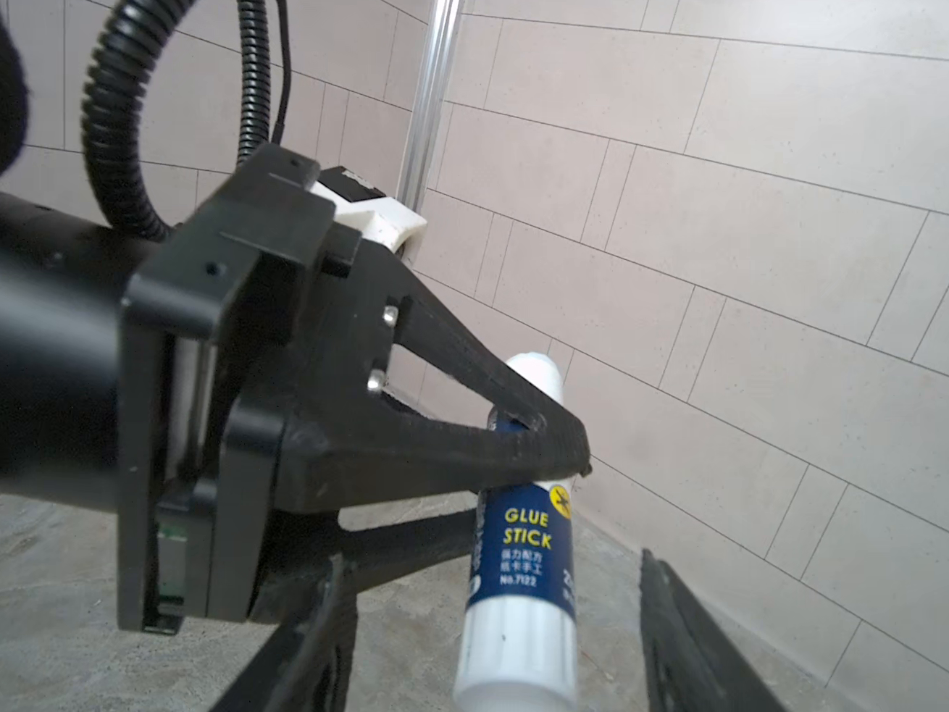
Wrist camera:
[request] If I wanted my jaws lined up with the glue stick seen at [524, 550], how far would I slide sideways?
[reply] right: 0.8 centimetres
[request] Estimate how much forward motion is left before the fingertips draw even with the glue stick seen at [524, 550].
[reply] 1.6 centimetres
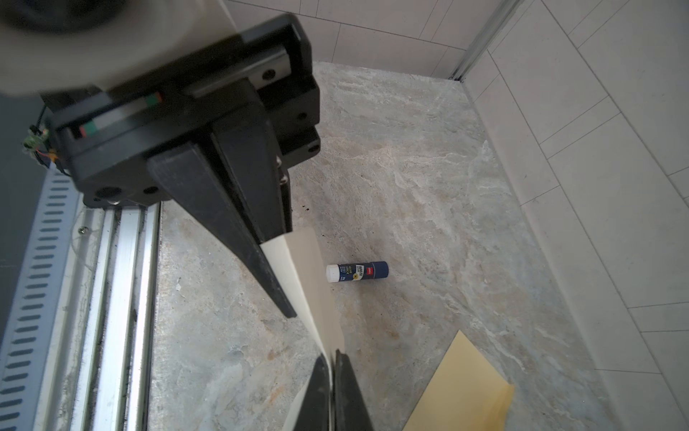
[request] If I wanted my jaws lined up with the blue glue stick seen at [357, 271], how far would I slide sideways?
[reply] right: 4.2 centimetres
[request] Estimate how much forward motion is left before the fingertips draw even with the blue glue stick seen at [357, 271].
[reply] 24.1 centimetres
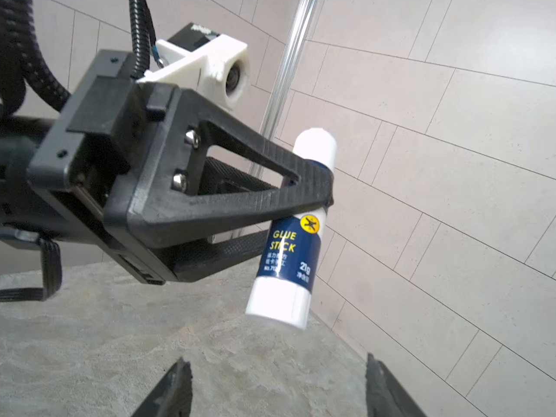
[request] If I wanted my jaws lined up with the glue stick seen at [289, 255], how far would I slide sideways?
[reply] right: 0.7 centimetres
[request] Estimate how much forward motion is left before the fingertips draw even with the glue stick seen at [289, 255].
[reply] 3.9 centimetres
